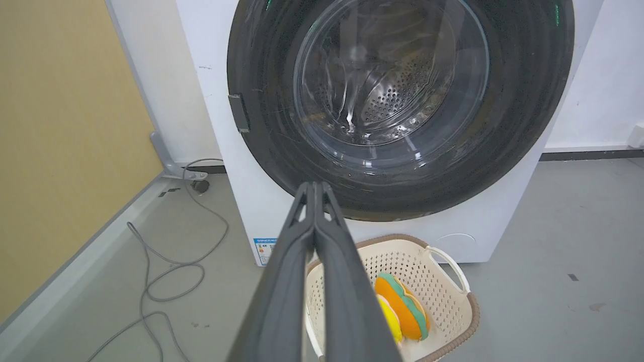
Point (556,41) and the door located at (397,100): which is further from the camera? the door located at (397,100)
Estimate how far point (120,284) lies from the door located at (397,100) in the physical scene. 89.3 cm
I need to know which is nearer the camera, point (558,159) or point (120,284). point (120,284)
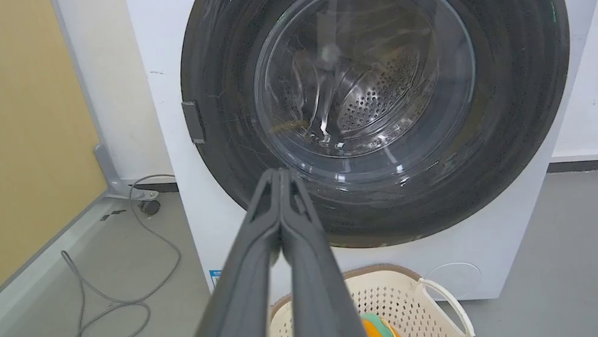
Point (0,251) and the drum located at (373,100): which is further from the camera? point (0,251)
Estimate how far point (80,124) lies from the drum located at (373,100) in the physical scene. 96.8 cm
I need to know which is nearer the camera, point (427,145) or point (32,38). point (427,145)
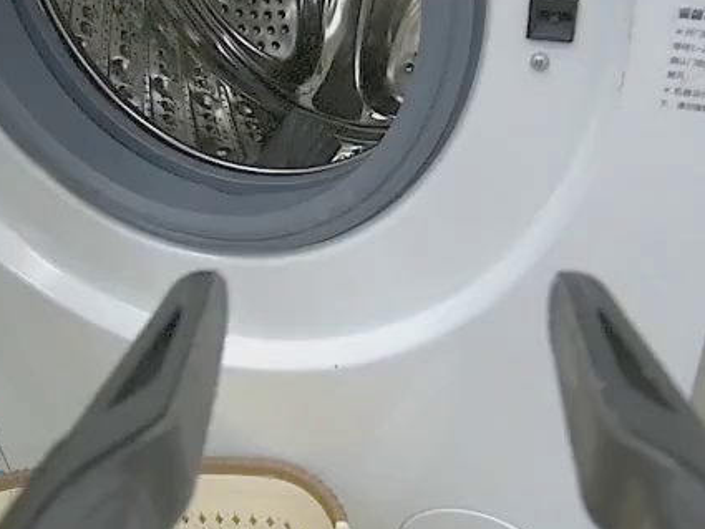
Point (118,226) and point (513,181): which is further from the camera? point (118,226)
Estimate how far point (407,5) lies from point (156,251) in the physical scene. 37.6 cm
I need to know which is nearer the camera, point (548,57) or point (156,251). point (548,57)
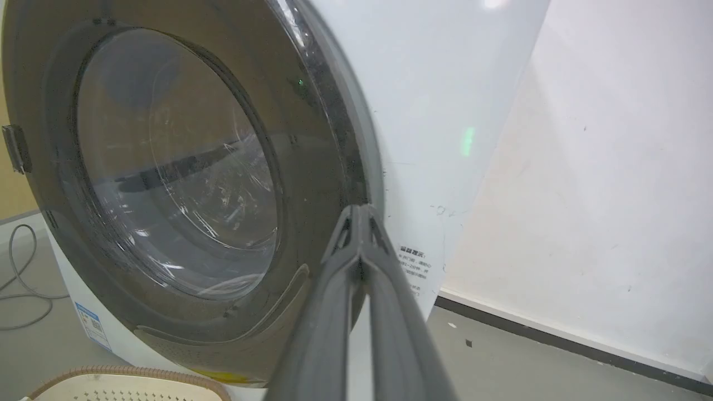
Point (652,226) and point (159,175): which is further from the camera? point (652,226)
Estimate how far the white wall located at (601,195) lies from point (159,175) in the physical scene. 87.8 cm
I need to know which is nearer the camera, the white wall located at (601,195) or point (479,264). the white wall located at (601,195)
